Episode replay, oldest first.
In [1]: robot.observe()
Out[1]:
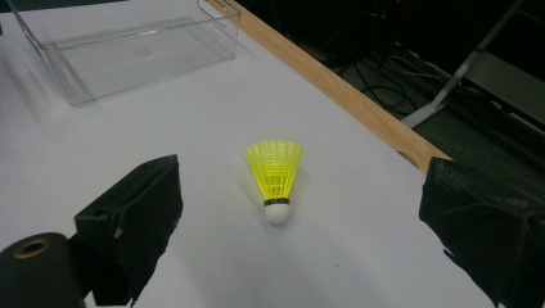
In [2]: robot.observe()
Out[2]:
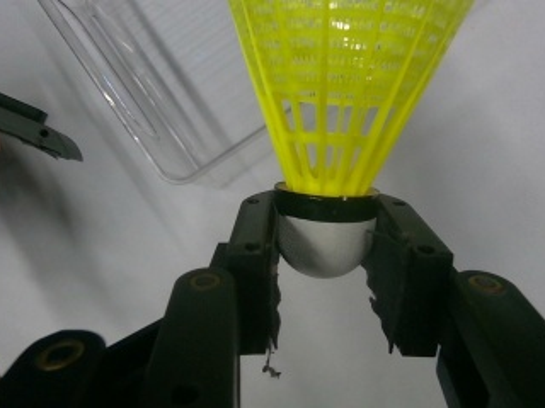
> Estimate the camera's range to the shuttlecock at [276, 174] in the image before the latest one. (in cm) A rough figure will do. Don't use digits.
Twenty-eight centimetres.
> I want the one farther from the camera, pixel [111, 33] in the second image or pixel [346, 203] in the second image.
Pixel [111, 33] in the second image.
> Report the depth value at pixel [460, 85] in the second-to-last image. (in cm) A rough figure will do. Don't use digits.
One hundred seventy-seven centimetres.
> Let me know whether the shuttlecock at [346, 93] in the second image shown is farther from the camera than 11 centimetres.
No.
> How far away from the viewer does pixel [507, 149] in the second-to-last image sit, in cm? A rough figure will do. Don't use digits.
One hundred fifty-seven centimetres.
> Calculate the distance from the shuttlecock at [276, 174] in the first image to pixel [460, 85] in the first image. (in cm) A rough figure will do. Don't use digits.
One hundred ninety-seven centimetres.
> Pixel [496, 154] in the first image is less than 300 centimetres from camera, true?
Yes.
